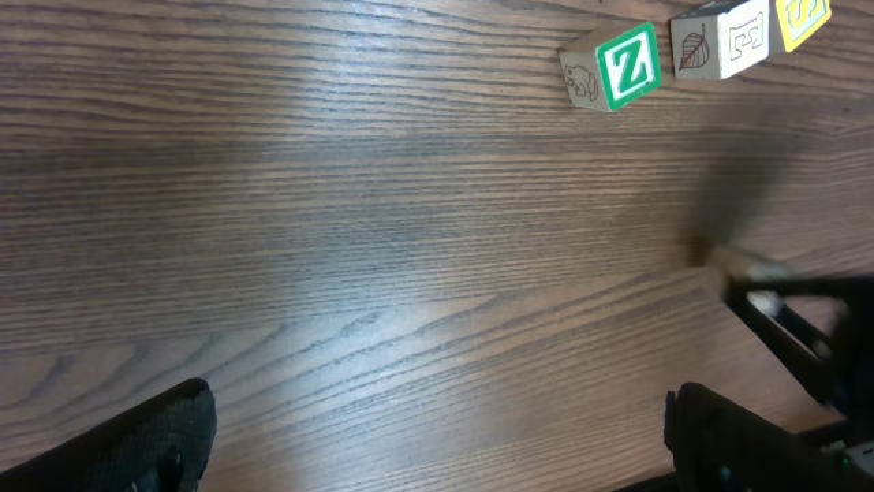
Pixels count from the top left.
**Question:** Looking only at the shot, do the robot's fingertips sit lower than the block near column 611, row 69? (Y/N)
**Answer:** Y.

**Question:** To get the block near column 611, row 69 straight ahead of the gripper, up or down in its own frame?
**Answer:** Up.

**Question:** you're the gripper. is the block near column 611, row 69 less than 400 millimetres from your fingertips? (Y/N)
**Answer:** Y.

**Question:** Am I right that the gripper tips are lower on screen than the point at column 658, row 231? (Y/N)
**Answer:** Y.

